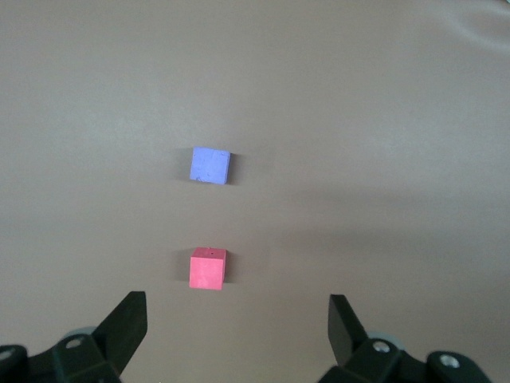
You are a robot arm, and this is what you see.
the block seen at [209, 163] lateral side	left
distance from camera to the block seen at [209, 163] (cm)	54
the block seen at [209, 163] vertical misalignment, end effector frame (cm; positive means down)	-8
